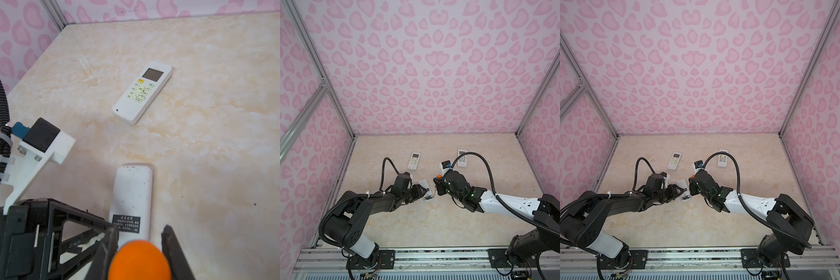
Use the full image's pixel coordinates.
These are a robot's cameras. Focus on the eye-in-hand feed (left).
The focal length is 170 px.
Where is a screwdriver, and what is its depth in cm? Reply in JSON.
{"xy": [139, 269], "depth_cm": 6.4}
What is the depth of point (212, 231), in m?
0.196
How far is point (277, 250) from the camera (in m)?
0.173
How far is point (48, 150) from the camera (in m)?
0.179
